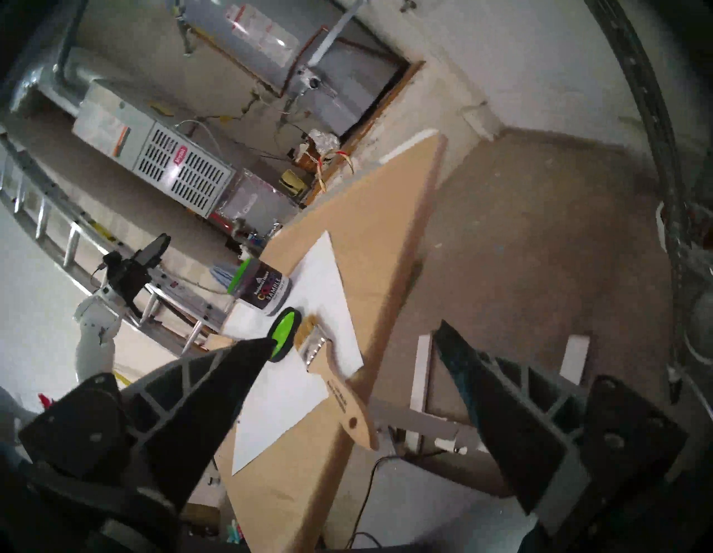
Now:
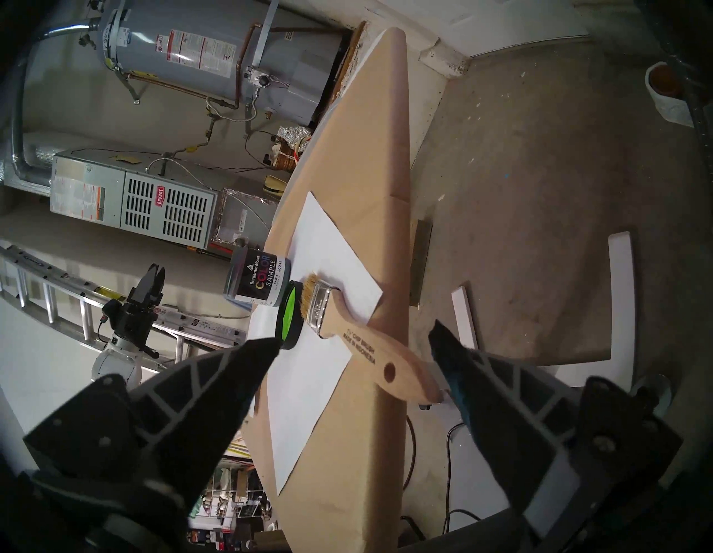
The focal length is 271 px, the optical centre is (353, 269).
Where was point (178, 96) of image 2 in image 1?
[228, 64]
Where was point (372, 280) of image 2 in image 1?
[358, 350]
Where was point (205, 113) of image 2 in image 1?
[249, 90]
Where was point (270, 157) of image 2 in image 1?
[295, 153]
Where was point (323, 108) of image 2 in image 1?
[359, 127]
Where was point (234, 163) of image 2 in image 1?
[259, 145]
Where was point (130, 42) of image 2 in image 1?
[202, 1]
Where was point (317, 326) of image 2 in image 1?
[306, 361]
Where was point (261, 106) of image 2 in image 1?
[303, 104]
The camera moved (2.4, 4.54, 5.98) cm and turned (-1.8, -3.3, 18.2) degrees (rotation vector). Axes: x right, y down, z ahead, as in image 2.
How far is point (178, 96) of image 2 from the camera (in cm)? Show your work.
Match in image 1: (228, 64)
Lens distortion: too large to triangulate
Depth ≈ 169.9 cm
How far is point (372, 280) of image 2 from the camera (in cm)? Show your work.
Match in image 1: (358, 350)
Lens distortion: small
Corrected for the turn = (358, 350) rotated by (1.8, 3.3, -18.2) degrees = (397, 333)
Parallax in y = 333 - 280 = 53 px
Pixels from centre = 333 - 269 = 64 px
Depth = (focal length * move down - pixels from centre * move ahead) / parallax = (271 * 4.54 - 64 * 5.98) / 53 = (1230.34 - 382.72) / 53 = 847.62 / 53 = 16.0 cm
